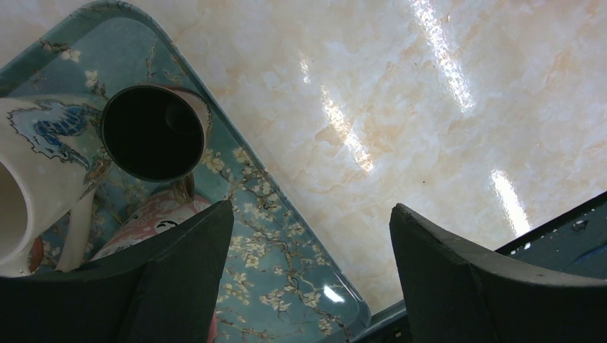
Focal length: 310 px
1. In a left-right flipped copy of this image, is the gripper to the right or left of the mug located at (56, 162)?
left
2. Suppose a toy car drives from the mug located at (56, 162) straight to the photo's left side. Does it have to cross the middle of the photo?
no
